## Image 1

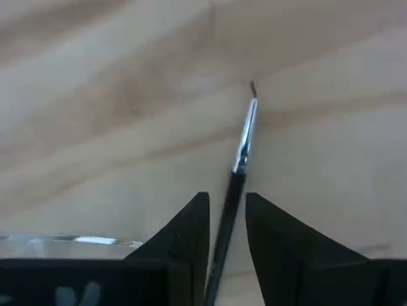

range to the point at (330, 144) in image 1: 0.107 meters
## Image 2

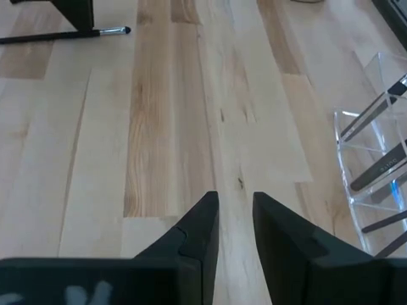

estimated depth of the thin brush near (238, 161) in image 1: 0.116 meters
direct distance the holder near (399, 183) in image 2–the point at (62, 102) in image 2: 0.323 meters
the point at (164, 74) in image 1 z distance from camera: 0.116 meters
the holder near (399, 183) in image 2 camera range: 0.242 meters
